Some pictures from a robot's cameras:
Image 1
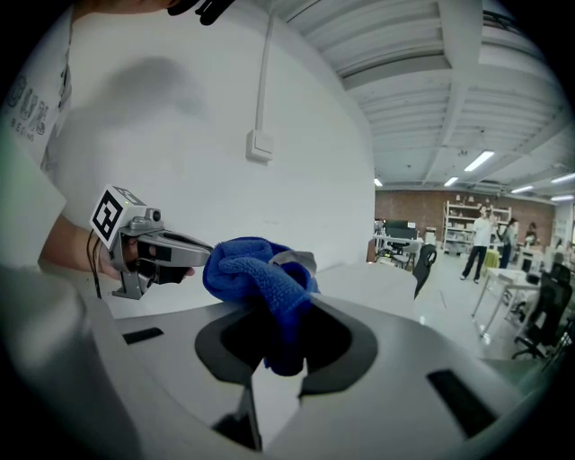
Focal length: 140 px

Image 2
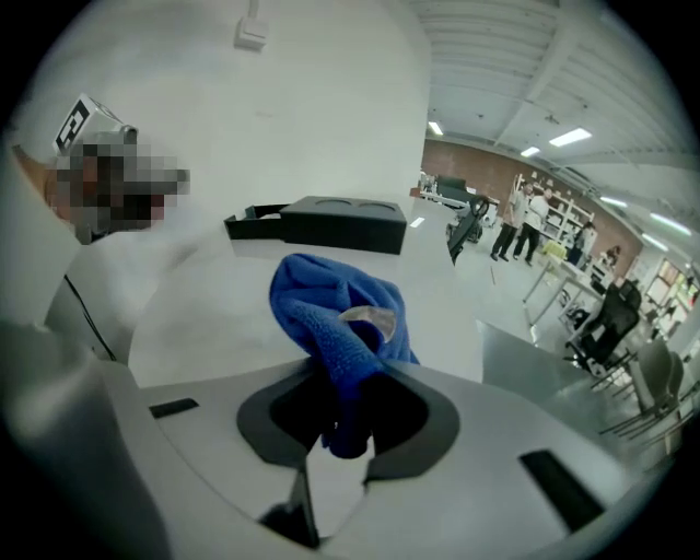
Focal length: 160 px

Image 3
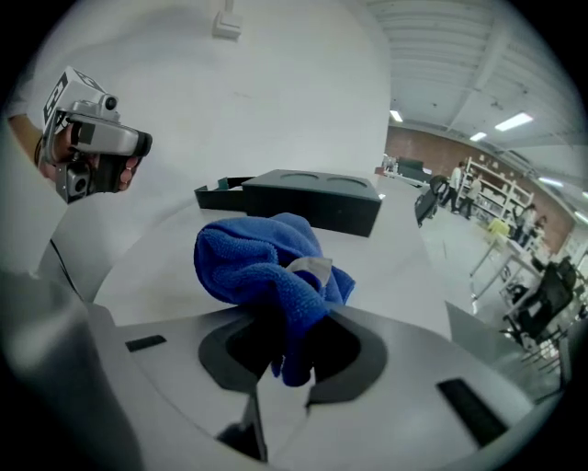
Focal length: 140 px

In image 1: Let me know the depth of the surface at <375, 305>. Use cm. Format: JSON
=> {"answer_cm": 44}
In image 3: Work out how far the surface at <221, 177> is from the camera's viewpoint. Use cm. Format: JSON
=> {"answer_cm": 42}
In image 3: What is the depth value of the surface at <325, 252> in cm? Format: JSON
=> {"answer_cm": 19}
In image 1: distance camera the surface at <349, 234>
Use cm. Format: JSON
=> {"answer_cm": 112}
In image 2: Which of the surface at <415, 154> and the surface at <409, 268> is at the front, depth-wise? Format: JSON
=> {"answer": "surface at <409, 268>"}
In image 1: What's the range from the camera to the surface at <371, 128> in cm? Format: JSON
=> {"answer_cm": 175}
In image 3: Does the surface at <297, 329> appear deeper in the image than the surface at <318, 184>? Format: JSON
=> {"answer": false}
